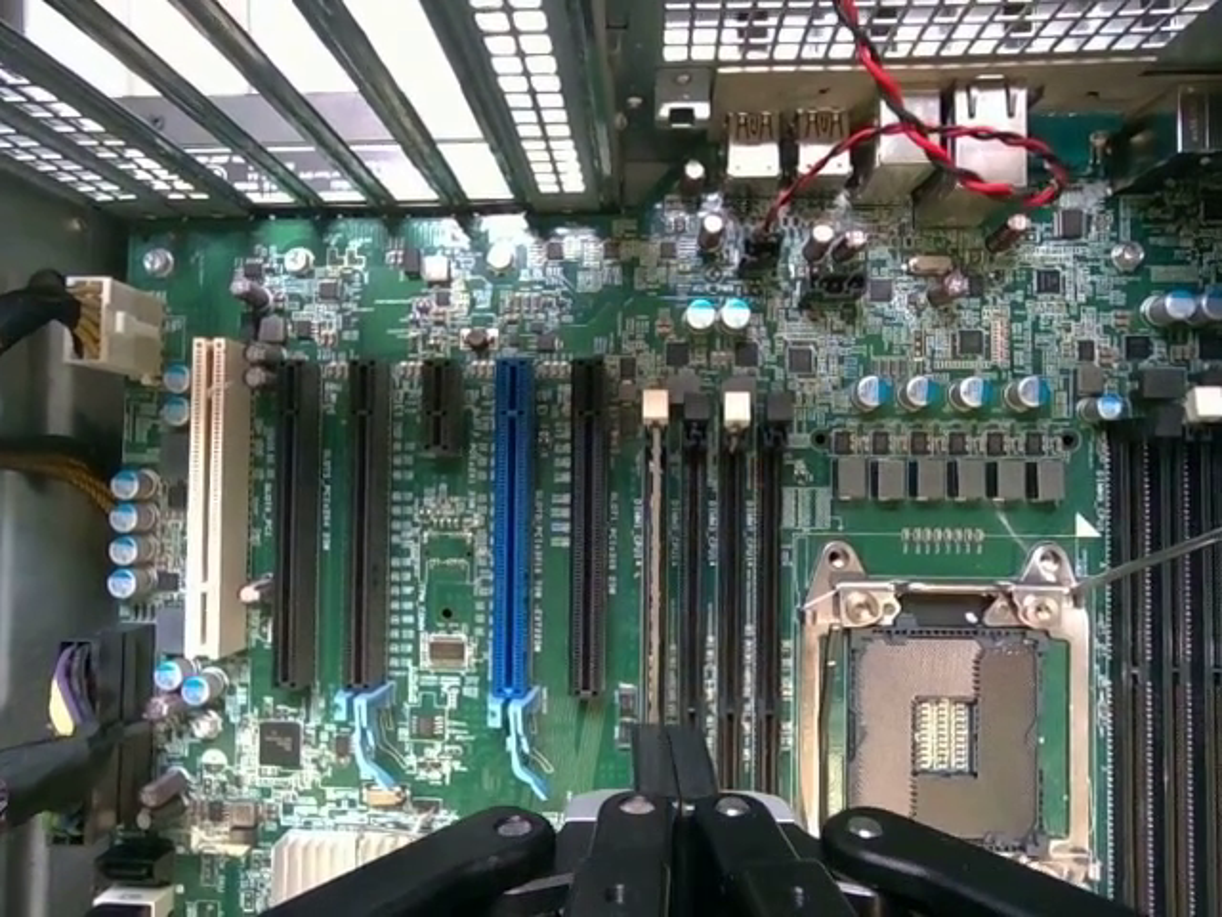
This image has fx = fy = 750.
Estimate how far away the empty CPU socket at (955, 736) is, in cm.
19.9
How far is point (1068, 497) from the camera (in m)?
0.20
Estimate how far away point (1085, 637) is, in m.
0.20
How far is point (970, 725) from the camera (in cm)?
20.1
